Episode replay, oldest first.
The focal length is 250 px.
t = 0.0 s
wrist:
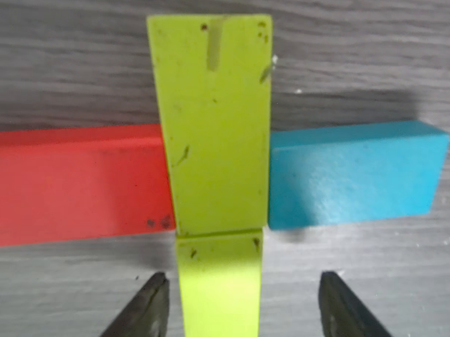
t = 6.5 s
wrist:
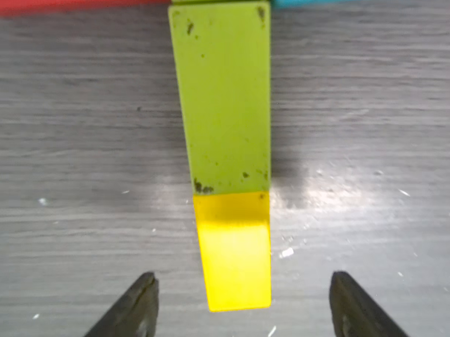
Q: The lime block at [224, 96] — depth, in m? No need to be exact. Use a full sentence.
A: Measured from the camera, the lime block at [224, 96] is 0.08 m away.
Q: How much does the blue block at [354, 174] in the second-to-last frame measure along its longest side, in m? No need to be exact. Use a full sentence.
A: The true length of the blue block at [354, 174] in the second-to-last frame, not its pixel size, is 0.06 m.
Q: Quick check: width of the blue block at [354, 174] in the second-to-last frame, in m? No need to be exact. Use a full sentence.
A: The estimated width of the blue block at [354, 174] in the second-to-last frame is 0.03 m.
